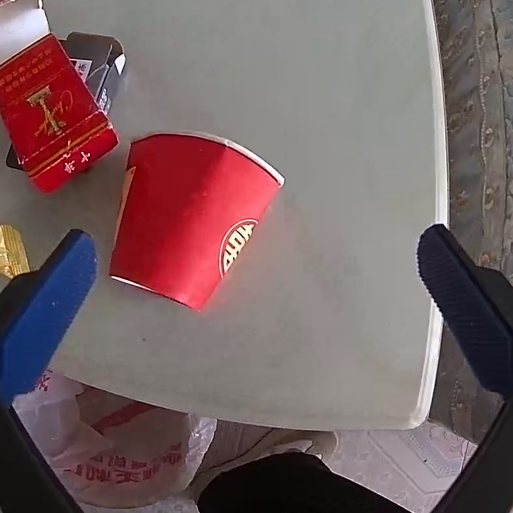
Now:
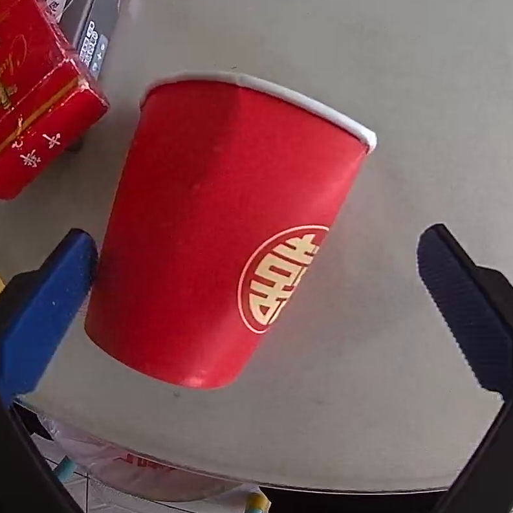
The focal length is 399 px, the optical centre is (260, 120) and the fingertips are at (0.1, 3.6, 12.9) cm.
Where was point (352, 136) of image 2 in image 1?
[267, 172]
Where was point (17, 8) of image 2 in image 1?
[63, 73]
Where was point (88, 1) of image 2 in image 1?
[103, 75]
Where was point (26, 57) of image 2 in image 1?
[72, 105]
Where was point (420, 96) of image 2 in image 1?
[314, 159]
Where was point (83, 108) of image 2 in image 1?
[108, 139]
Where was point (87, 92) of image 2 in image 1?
[111, 130]
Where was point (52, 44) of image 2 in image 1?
[90, 100]
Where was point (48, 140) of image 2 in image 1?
[82, 156]
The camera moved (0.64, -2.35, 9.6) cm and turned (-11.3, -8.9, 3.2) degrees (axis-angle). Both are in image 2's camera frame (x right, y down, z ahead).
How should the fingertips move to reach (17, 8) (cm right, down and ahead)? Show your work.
In image 1: (63, 73)
Lens distortion: too large to triangulate
Depth by eye ≈ 12.5 cm
Right of the camera ≈ -9.1 cm
Down from the camera ≈ -4.2 cm
From the fingertips = (right, down, depth) - fingertips = (-9.1, -4.2, 12.5) - (0.1, 3.6, 12.9) = (-9.2, -7.8, -0.4) cm
Between the fingers? no
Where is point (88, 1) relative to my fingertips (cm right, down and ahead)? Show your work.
In image 1: (103, 75)
Lens distortion: significant, but it mostly cancels in the depth
With the camera's turn undone = (103, 75) rotated by (11.3, 8.9, -3.2) degrees = (162, 4)
Shift in x = 162 - 88 = 74 px
Pixels from centre = 162 - 260 = -98 px
Depth = (focal length · move right - pixels from centre · move ahead) / shift = (399 · 0.64 - (-98) · 9.6) / 74 = (255.36 - (-940.8)) / 74 = 1196.16 / 74 = 16.2 cm
Right of the camera ≈ -7.7 cm
Down from the camera ≈ -5.4 cm
From the fingertips = (right, down, depth) - fingertips = (-7.7, -5.4, 16.2) - (0.1, 3.6, 12.9) = (-7.8, -9.0, 3.3) cm
Between the fingers? no
